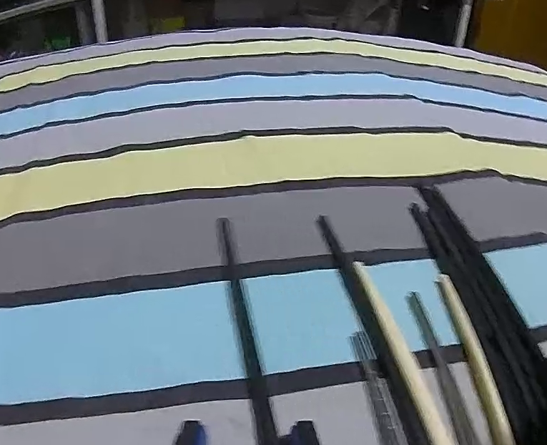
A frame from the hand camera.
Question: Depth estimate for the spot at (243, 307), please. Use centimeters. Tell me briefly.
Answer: Looking through the camera, the spot at (243, 307) is about 15.4 centimeters away.

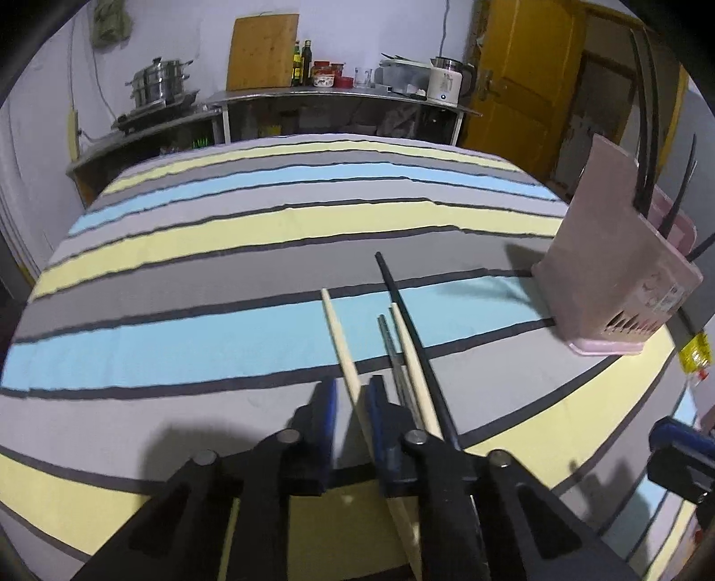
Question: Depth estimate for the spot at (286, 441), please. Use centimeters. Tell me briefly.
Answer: Looking through the camera, the spot at (286, 441) is about 7.6 centimeters away.

